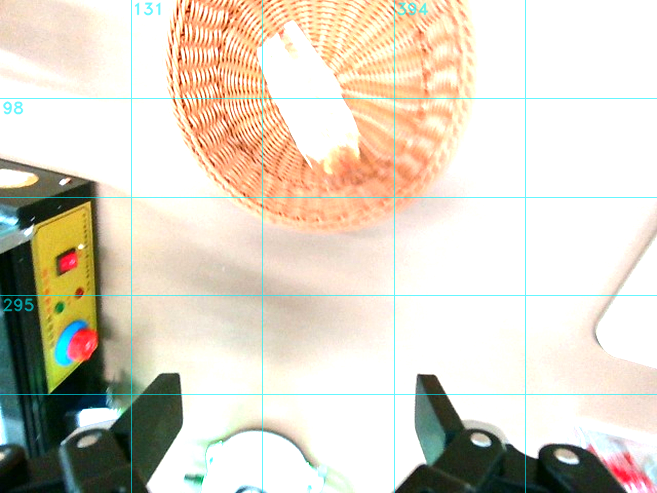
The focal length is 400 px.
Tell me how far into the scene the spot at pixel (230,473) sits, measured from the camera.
57.6cm
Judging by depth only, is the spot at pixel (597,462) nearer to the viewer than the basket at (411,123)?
yes
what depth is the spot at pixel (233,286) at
53.4cm
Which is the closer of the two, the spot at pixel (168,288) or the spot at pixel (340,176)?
the spot at pixel (340,176)
